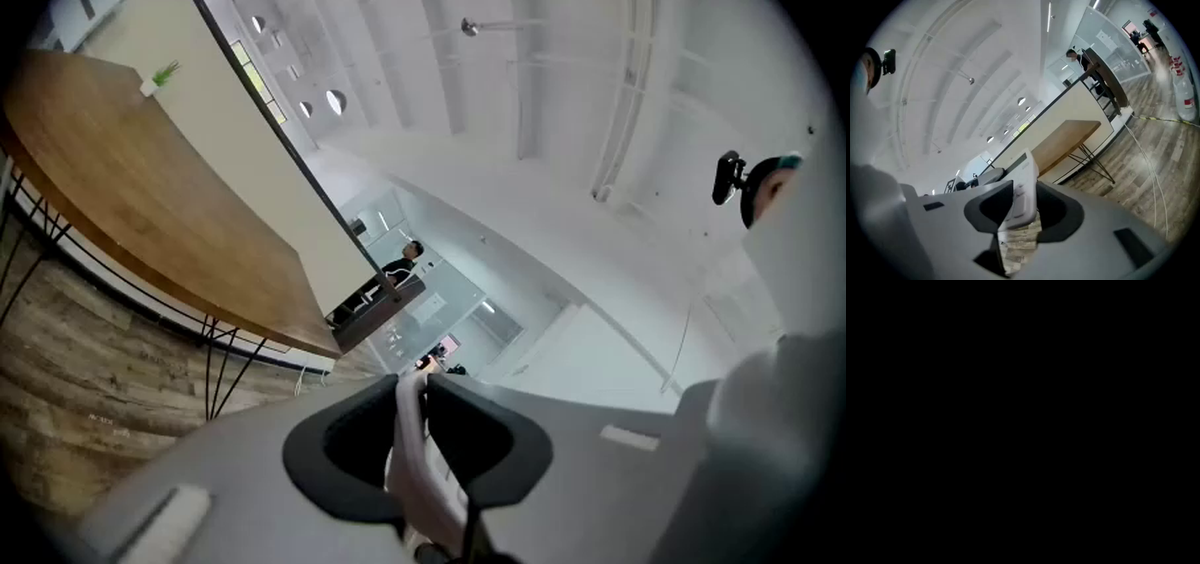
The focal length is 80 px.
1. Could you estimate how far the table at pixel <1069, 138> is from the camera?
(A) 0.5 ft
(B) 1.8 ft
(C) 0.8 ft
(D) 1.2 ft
(B) 1.8 ft
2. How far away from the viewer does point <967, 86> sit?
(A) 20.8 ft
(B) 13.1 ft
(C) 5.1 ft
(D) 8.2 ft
(D) 8.2 ft
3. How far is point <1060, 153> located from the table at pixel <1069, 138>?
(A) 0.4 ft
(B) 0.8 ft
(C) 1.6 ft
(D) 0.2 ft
(A) 0.4 ft
